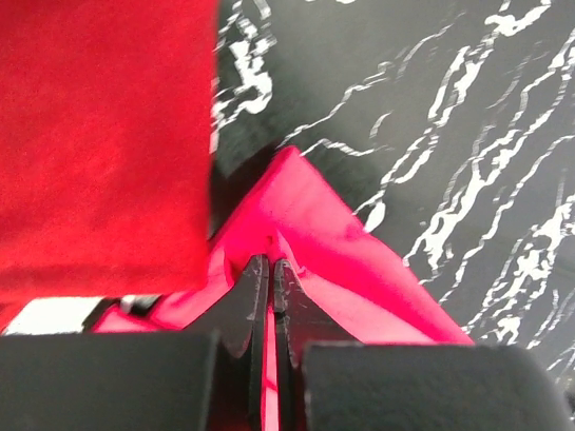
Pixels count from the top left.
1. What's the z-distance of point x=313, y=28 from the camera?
19.3 cm
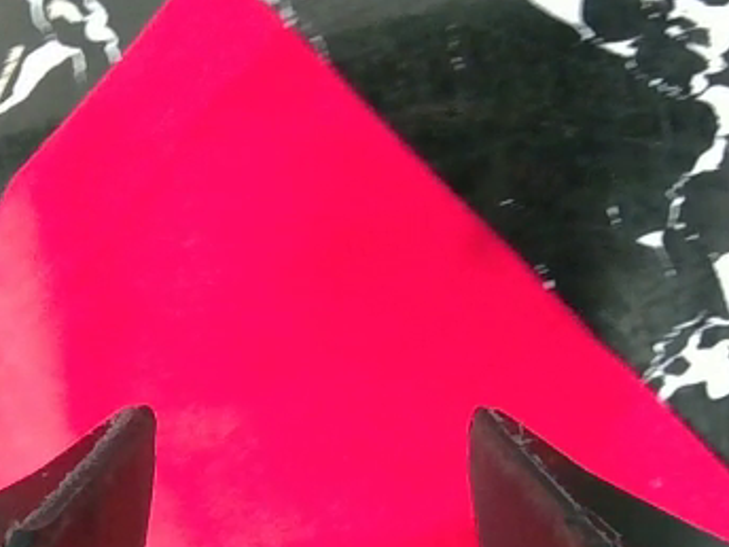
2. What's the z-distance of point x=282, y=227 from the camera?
17.5 cm
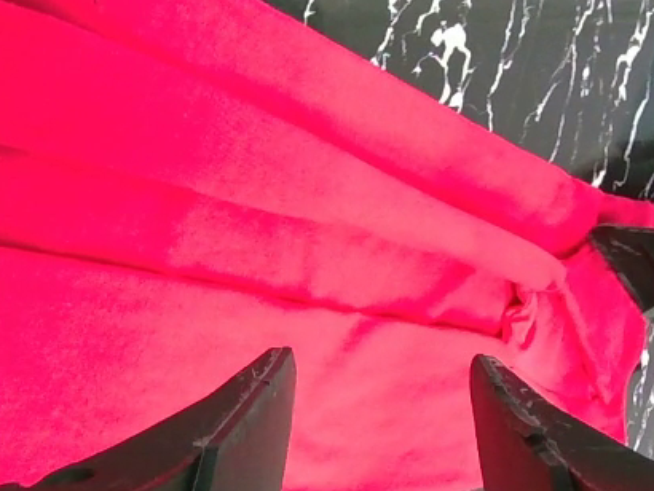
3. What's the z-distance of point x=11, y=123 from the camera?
18.4 cm
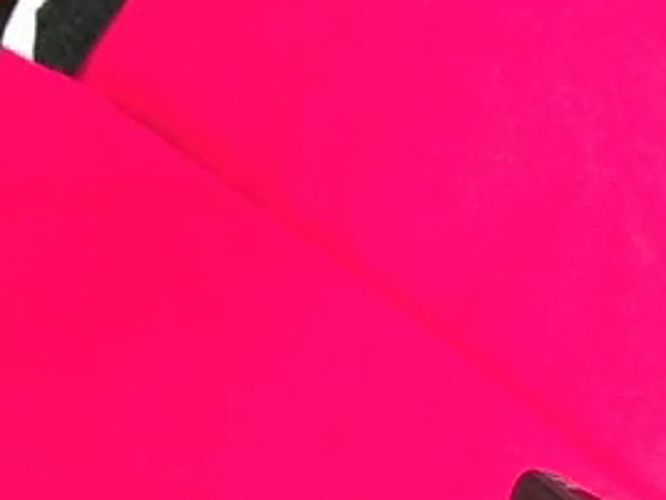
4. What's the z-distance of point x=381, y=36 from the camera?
27.7 cm
